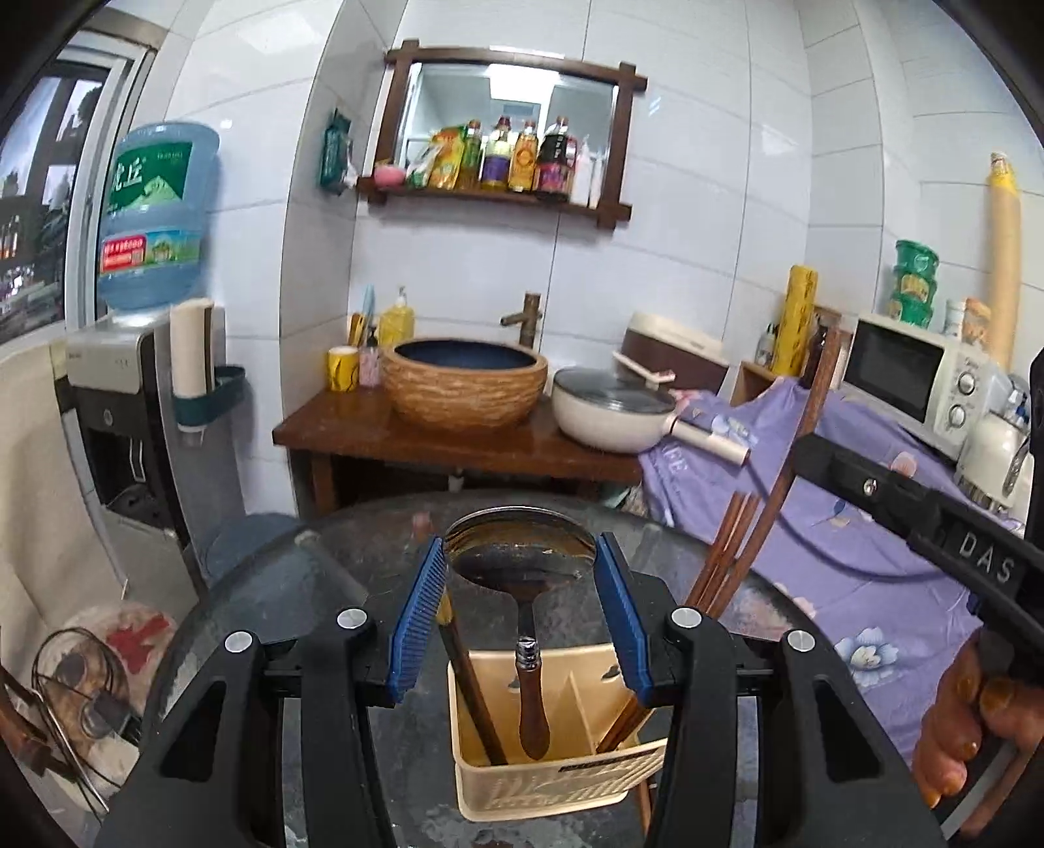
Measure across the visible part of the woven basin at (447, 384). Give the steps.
Physical span ≈ 35.0 cm
Edge pixels: (383, 383), (544, 383)
Span in pixels = 544 - 383 = 161 px
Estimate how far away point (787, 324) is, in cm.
100.3
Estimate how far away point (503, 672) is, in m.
0.201
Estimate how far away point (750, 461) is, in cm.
74.8
